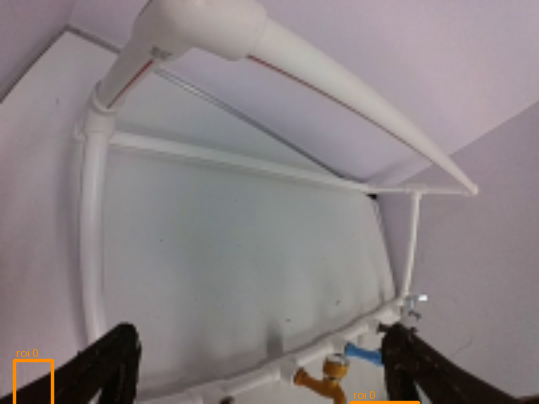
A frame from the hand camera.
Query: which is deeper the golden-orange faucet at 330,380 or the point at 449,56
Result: point at 449,56
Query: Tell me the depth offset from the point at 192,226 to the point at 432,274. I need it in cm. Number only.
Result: 31.4
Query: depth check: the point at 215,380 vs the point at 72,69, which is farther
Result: point at 72,69
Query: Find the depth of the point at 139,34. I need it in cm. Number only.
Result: 11.2
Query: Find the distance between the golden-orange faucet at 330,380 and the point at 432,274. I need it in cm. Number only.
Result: 62.3
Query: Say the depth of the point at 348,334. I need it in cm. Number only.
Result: 57.8
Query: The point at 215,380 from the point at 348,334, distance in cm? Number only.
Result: 33.6
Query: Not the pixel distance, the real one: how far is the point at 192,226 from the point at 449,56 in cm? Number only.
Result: 72.0
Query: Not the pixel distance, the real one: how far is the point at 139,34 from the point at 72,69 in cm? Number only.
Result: 47.4
